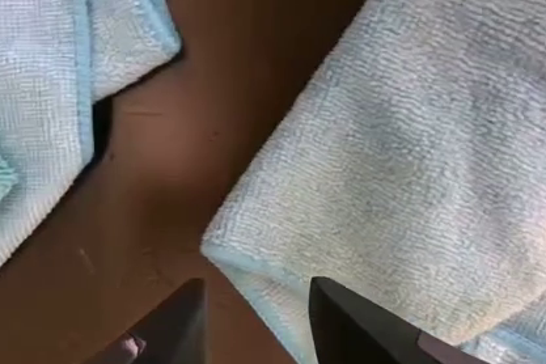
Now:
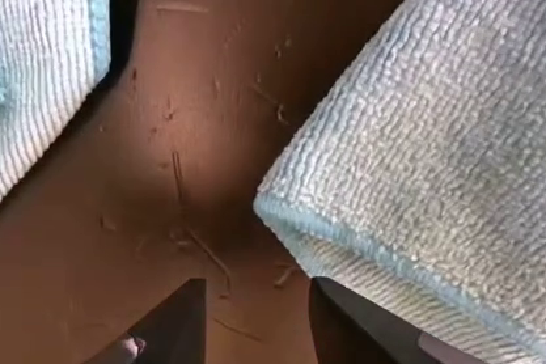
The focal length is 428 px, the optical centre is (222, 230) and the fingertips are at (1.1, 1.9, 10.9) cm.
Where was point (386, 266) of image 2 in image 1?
[295, 289]
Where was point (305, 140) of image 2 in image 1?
[232, 203]
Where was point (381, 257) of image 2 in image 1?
[291, 282]
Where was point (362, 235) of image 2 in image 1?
[277, 267]
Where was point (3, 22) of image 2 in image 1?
[17, 129]
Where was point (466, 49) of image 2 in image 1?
[331, 142]
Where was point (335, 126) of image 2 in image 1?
[251, 193]
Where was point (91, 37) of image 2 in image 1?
[79, 137]
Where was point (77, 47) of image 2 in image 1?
[70, 145]
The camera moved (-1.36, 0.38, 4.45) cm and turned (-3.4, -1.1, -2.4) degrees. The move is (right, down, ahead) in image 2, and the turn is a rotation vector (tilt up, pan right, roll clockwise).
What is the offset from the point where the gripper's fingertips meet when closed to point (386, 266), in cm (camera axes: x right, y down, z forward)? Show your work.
Match in image 1: (295, 289)
Lens distortion: small
Corrected for the turn = (295, 289) rotated by (3.4, 1.1, 2.4) degrees = (301, 267)
Shift in x = 301 - 386 = -85 px
Pixels from centre = 301 - 222 = 79 px
Depth = (focal length * move right - pixels from centre * move ahead) / shift = (428 * (-1.36) - 79 * 4.45) / (-85) = (-582.08 - 351.55) / (-85) = -933.63 / (-85) = 11.0 cm
Right of the camera = (x - centre x) * depth / focal length = (386 - 222) * 11.0 / 428 = 4.2 cm
Down from the camera = (y - centre y) * depth / focal length = (266 - 230) * 11.0 / 428 = 0.9 cm
From the fingertips = (right, down, depth) - fingertips = (4.2, 0.9, 11.0) - (1.1, 1.9, 10.9) = (3.1, -1.0, 0.1) cm
Is that point where the fingertips would close? maybe
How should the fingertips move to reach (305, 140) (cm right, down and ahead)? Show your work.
Match in image 1: (232, 203)
Lens distortion: small
Corrected for the turn = (232, 203) rotated by (3.4, 1.1, 2.4) degrees = (242, 178)
Shift in x = 242 - 305 = -63 px
Pixels from centre = 242 - 222 = 20 px
Depth = (focal length * move right - pixels from centre * move ahead) / shift = (428 * (-1.36) - 20 * 4.45) / (-63) = (-582.08 - 89) / (-63) = -671.08 / (-63) = 10.7 cm
Right of the camera = (x - centre x) * depth / focal length = (305 - 222) * 10.7 / 428 = 2.1 cm
Down from the camera = (y - centre y) * depth / focal length = (140 - 230) * 10.7 / 428 = -2.2 cm
From the fingertips = (right, down, depth) - fingertips = (2.1, -2.2, 10.7) - (1.1, 1.9, 10.9) = (1.0, -4.1, -0.2) cm
Is that point where the fingertips would close? no
